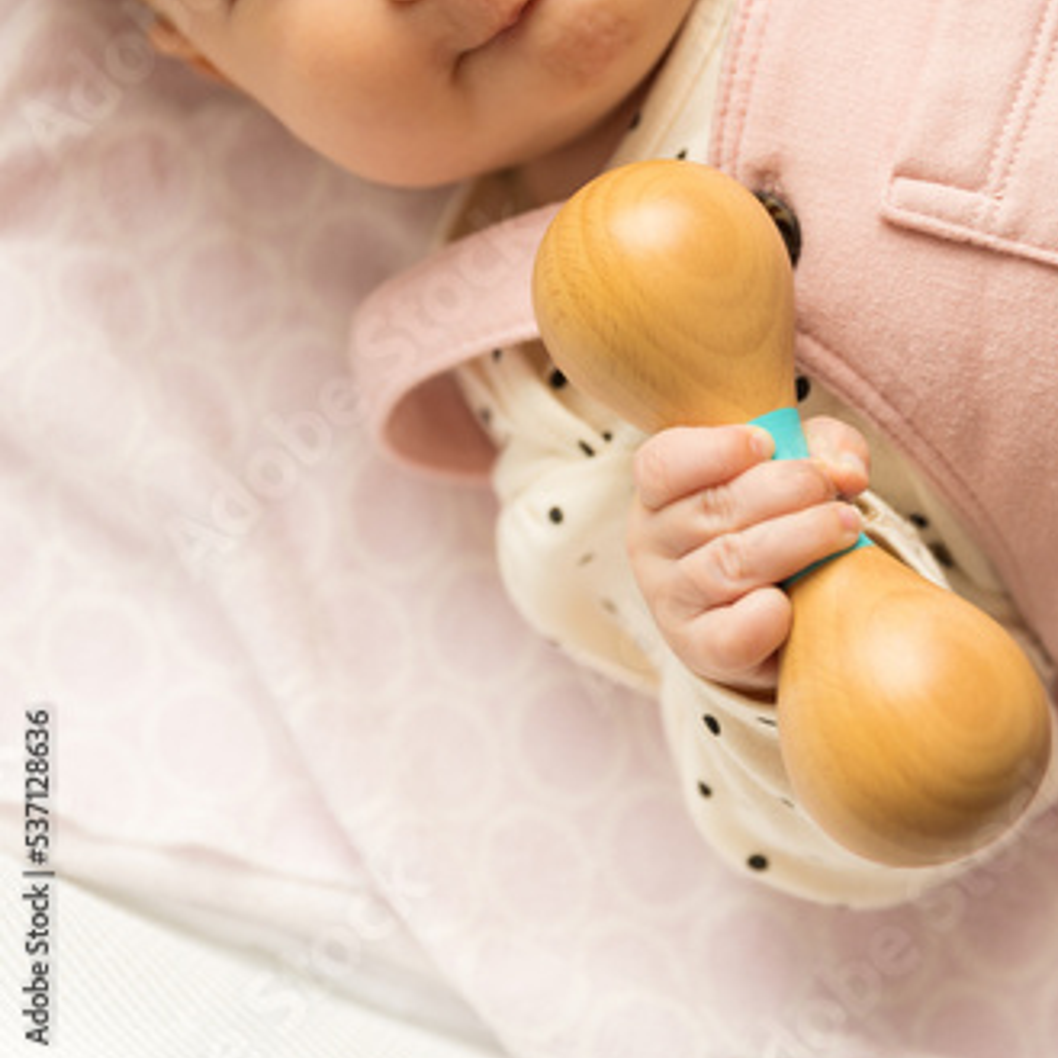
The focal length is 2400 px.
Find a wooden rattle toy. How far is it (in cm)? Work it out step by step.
Location: (860, 619)
Edges: (602, 181), (982, 844)
Span in the image = sqrt((982 - 602)^2 + (844 - 181)^2) = 764 px
True span: about 13.5 cm
Distance from the camera = focal length * true span / span in the image = 2400 * 13.5 / 764 = 42.4 cm
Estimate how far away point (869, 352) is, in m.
0.494
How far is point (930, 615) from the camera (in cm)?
41.3
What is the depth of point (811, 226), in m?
0.495
